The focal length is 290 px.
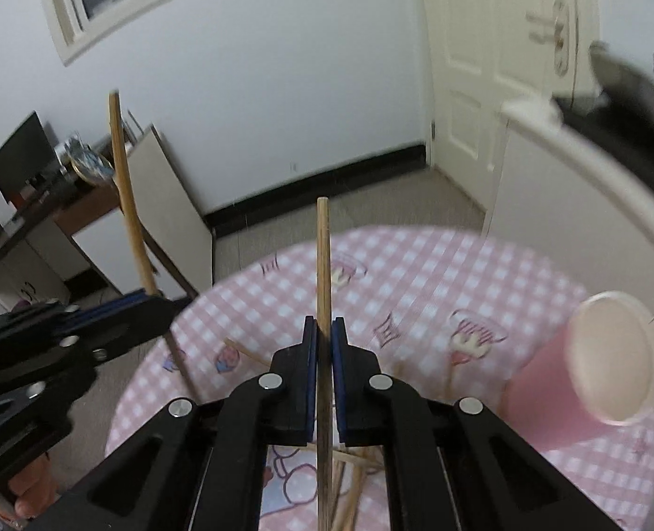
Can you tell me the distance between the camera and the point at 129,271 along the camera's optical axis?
3.000ft

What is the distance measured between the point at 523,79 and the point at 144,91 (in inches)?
61.66

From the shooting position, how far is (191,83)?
103.5cm

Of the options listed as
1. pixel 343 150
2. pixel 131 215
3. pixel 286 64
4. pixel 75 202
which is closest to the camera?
pixel 131 215

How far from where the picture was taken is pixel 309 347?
98 mm

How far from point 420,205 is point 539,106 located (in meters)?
1.024

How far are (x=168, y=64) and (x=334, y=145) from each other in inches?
37.81

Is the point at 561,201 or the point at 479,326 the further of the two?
the point at 561,201

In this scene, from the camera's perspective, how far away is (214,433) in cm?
6.5

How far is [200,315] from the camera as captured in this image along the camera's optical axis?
30.2 centimetres

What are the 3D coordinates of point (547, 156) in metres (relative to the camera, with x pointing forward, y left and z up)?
(0.317, -0.329, 0.156)

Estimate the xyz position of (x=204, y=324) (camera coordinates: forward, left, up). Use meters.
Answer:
(0.294, 0.133, -0.065)

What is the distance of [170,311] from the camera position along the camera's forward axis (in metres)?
0.112

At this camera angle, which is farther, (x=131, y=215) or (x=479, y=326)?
(x=479, y=326)

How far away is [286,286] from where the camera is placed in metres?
0.307

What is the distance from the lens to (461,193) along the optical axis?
1387 mm

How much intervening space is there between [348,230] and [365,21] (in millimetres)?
1045

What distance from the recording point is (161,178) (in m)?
1.060

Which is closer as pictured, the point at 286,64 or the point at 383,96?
the point at 286,64

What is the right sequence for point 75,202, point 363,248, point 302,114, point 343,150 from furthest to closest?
point 343,150, point 302,114, point 75,202, point 363,248

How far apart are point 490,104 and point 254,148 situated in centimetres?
113.6

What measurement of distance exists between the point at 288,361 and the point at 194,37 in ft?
4.631

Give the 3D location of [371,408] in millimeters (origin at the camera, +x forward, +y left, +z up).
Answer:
(76, -13, -41)
